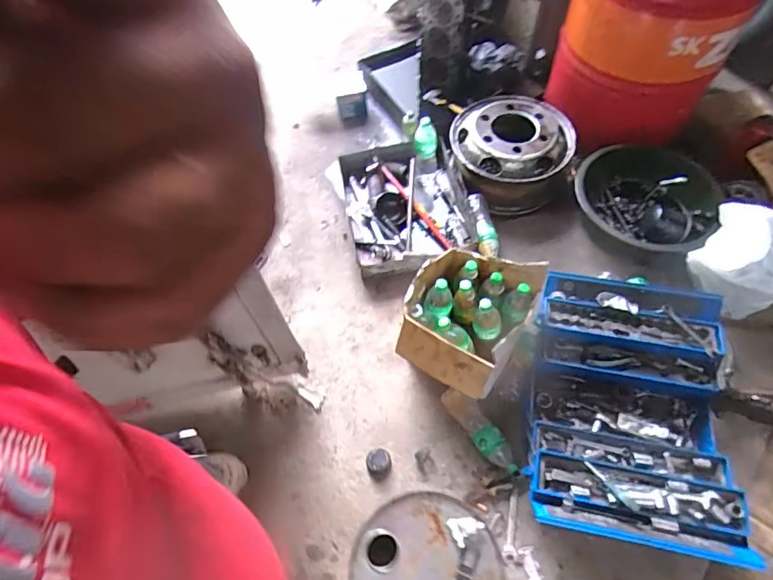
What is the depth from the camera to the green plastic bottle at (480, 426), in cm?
133.9
